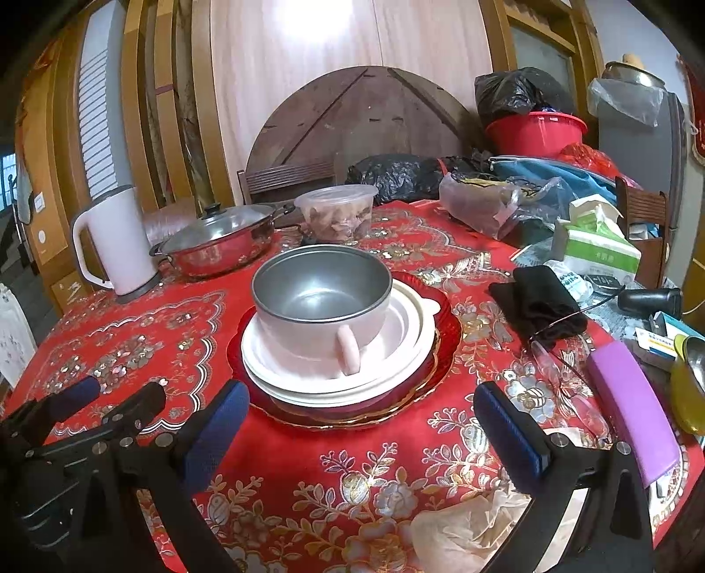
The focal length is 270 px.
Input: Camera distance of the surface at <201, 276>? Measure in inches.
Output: 18 inches
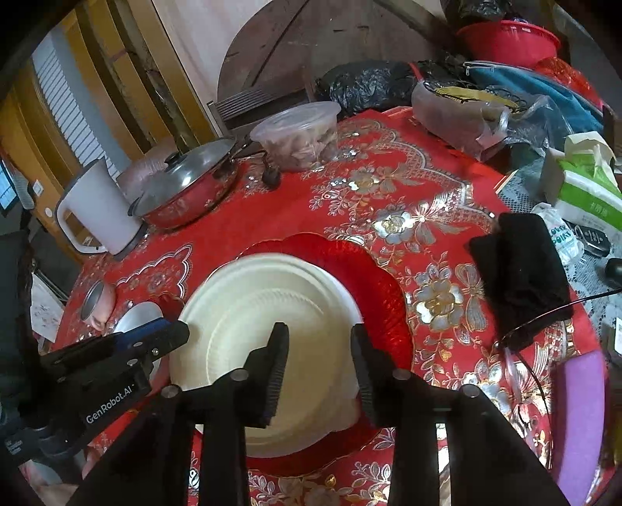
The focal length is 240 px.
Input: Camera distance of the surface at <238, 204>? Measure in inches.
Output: 16 inches
